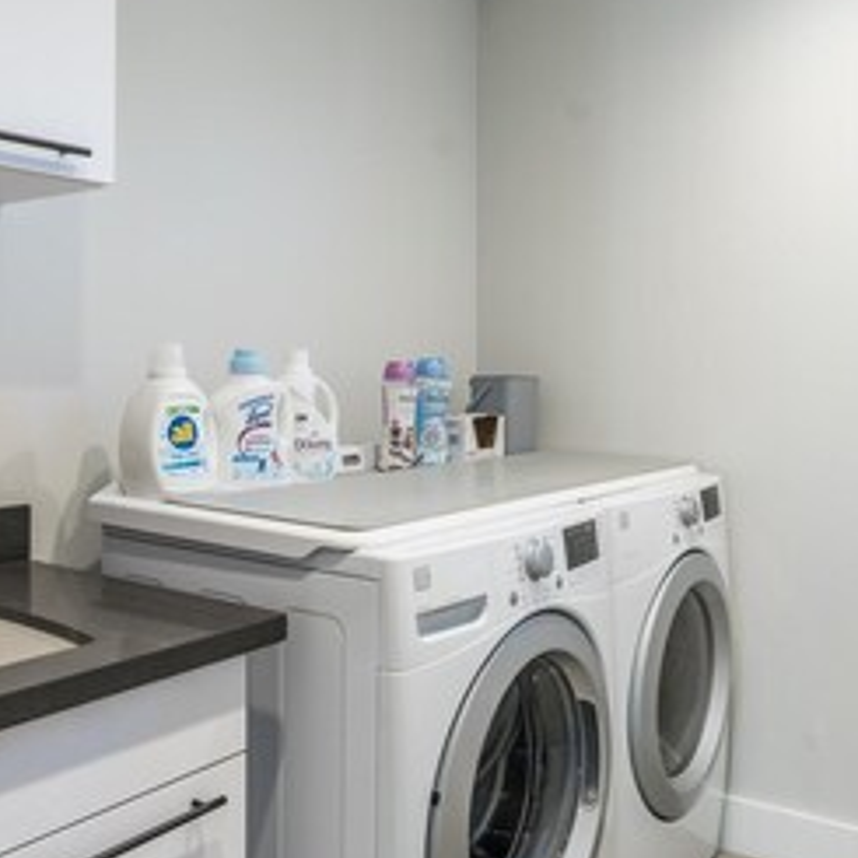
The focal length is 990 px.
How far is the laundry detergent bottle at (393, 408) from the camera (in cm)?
232.6
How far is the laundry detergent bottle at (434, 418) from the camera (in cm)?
235.7
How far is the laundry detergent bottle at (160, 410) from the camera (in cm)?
183.6
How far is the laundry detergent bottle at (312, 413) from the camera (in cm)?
206.8
